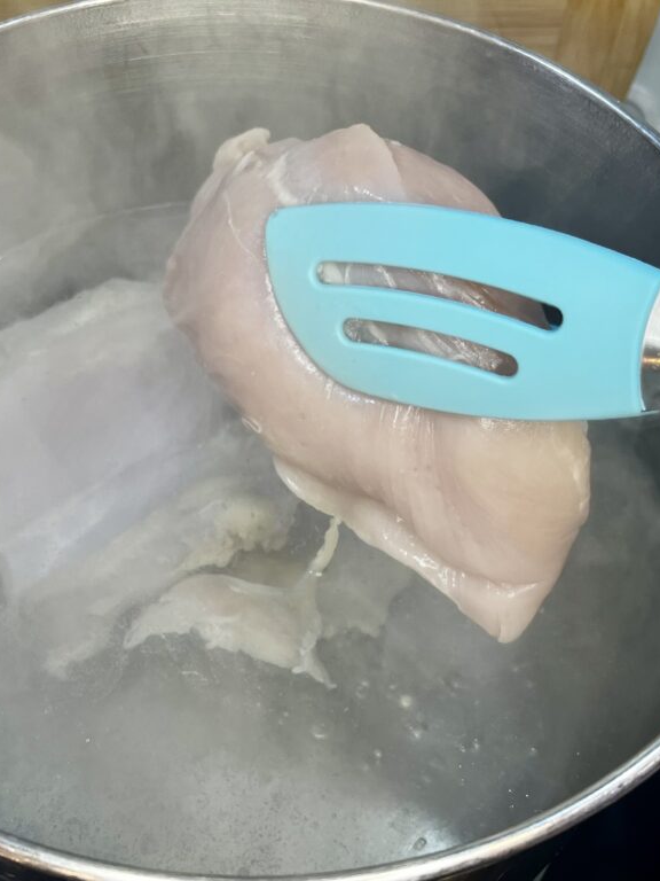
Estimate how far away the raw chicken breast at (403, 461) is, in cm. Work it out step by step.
Endpoints: (229, 138), (539, 608)
Physical size ≈ 12.4 cm
Size in the image = √((539 − 229)² + (608 − 138)²) = 563 px
Focal length ≈ 1110 px
Depth = focal length × physical size / size in the image = 1110 × 12.4 / 563 = 24.4 cm
